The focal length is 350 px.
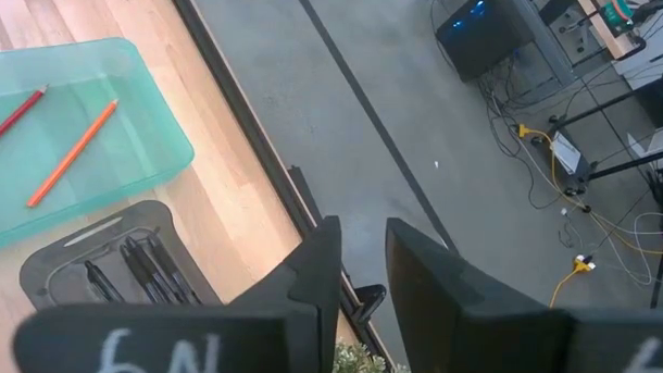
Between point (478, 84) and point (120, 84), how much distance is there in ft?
9.621

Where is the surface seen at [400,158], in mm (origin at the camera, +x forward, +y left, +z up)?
(2066, -403, 167)

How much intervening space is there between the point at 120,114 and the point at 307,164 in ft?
4.074

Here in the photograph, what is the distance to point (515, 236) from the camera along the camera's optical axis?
2427 mm

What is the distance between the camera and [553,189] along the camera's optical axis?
116.27 inches

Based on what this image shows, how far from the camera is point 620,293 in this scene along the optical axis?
2.939 meters

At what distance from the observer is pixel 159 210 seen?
39.9cm

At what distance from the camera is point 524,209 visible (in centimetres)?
260.6

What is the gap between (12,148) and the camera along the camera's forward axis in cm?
39.3

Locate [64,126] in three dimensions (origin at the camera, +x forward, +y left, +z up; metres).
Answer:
(0.427, 0.330, 0.074)

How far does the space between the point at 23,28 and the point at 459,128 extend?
8.049ft

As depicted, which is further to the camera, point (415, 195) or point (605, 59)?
point (605, 59)

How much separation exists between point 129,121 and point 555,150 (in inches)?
129.55

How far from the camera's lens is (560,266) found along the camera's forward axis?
2604mm

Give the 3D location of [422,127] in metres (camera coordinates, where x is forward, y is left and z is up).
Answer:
(2.287, -0.589, 0.382)

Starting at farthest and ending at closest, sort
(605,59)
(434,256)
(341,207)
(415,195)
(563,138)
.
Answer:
1. (563,138)
2. (605,59)
3. (415,195)
4. (341,207)
5. (434,256)

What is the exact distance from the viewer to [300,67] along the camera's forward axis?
1893mm

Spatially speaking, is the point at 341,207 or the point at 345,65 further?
the point at 345,65

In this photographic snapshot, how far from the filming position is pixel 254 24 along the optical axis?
1.828 m

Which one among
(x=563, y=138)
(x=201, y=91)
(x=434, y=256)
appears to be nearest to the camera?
(x=434, y=256)

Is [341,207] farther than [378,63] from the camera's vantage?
No

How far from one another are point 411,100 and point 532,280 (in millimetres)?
1448

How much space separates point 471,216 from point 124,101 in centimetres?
213.6
